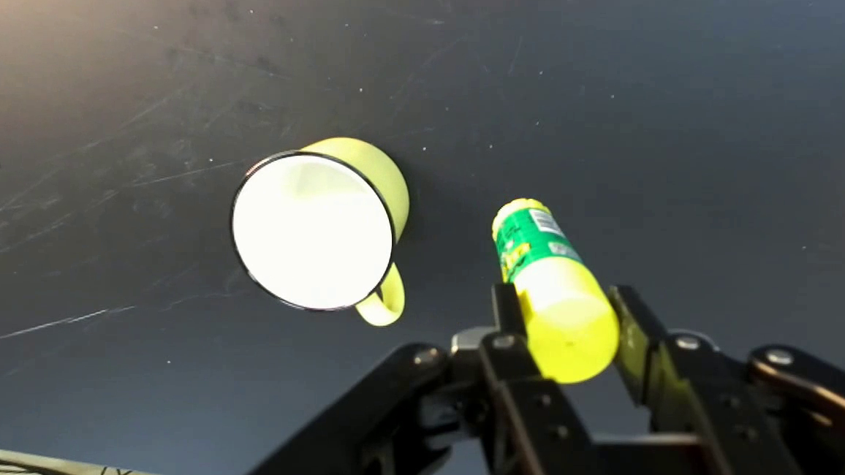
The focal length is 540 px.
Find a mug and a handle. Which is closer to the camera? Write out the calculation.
Mug: at (319, 209), depth: about 30.1 cm
Handle: at (381, 310), depth: about 39.9 cm
Depths: 30.1 < 39.9
Answer: mug
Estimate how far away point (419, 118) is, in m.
0.364
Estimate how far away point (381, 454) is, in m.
0.097
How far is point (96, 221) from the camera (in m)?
0.406
